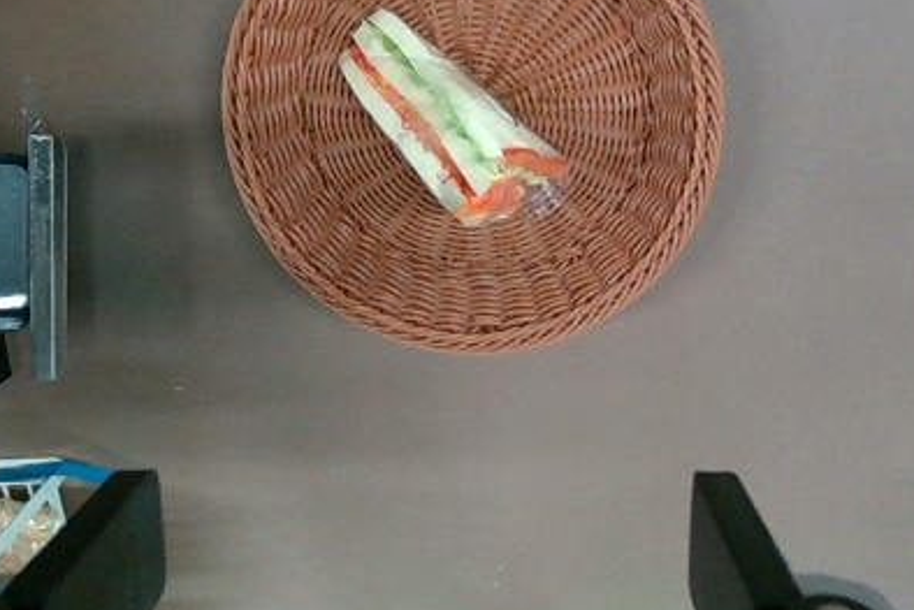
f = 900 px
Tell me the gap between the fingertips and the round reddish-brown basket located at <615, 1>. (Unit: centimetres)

42.1 cm

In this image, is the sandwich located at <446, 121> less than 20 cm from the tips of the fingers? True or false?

False

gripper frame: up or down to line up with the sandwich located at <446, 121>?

Up

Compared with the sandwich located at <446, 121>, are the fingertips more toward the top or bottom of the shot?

Bottom

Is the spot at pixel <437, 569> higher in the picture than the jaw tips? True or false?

False

